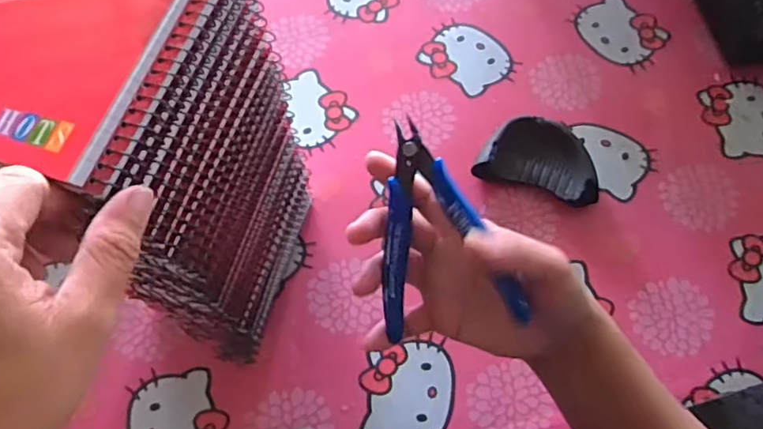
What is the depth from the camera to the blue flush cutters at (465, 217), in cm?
31.7
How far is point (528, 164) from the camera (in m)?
0.50
